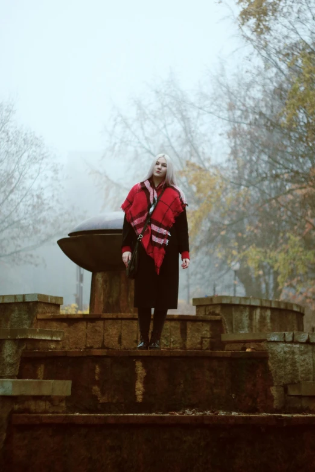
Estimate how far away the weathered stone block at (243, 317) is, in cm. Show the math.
Edges: (242, 305), (242, 333)
True size: about 31.3 cm
Size in the image = 333 - 305 = 28 px
Focal length: about 620 px
Distance from the camera = focal length * true size / size in the image = 620 * 31.3 / 28 = 693.1 cm
